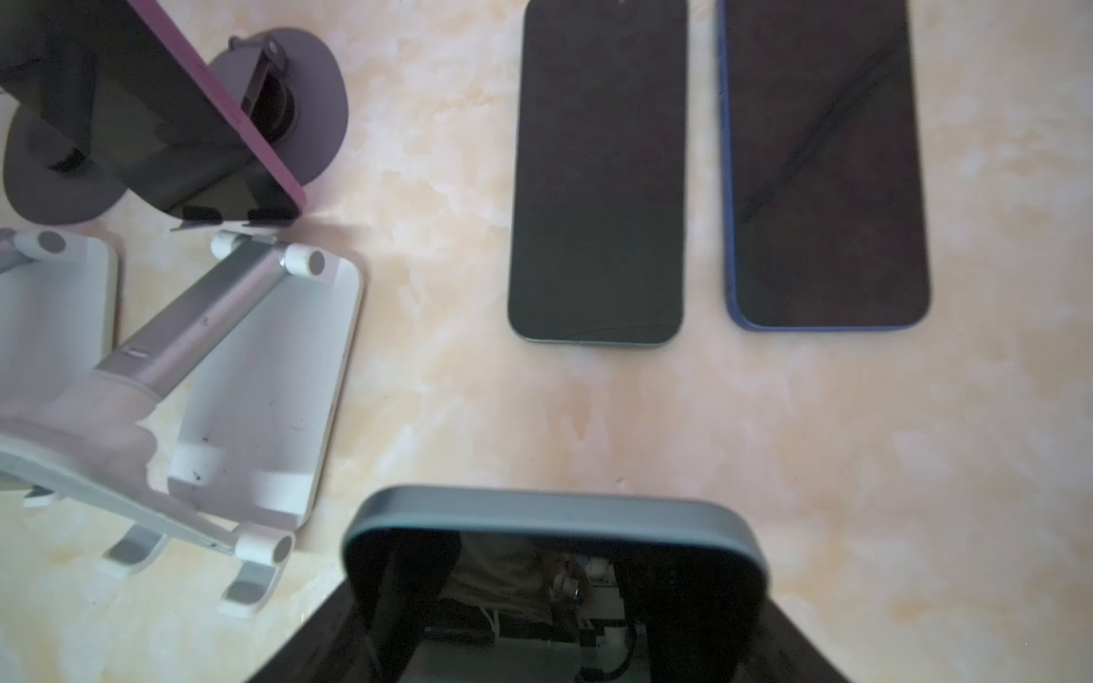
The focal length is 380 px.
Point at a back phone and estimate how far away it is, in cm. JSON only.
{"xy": [598, 212], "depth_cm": 15.7}
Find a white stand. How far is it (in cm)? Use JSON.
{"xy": [245, 482], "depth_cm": 16.0}
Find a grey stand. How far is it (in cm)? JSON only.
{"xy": [278, 72], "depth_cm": 18.3}
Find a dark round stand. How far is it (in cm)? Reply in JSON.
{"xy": [89, 186], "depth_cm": 19.4}
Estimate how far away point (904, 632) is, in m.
0.14
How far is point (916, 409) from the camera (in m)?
0.14
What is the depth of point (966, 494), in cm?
13.9
